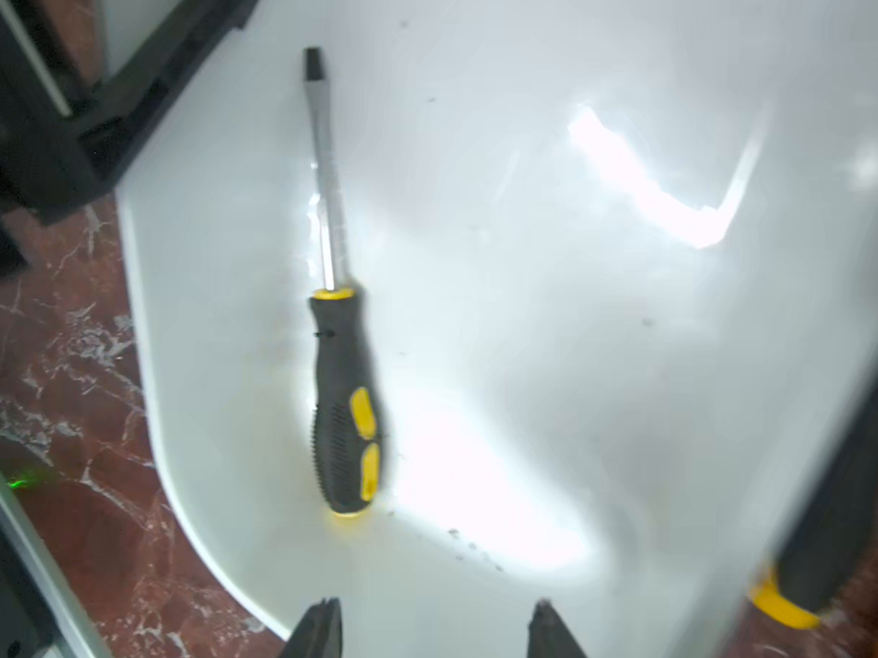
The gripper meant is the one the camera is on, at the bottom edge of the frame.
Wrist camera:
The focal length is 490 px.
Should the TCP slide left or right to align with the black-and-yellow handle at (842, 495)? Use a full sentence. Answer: With the gripper as reference, the black-and-yellow handle at (842, 495) sits to the right.
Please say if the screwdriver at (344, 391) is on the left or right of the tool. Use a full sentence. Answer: To bring the tool in line with the screwdriver at (344, 391), nudge it left.
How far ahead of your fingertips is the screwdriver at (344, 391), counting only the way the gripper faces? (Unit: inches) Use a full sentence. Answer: The gripper's remaining advance to be level with the screwdriver at (344, 391) is 3.5 in.
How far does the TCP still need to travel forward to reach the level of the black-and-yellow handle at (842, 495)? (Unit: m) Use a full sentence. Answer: To be level with the black-and-yellow handle at (842, 495), the gripper must still advance 0.059 m.
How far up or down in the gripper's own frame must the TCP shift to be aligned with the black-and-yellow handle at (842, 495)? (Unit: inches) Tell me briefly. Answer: Shift 0.8 in down.
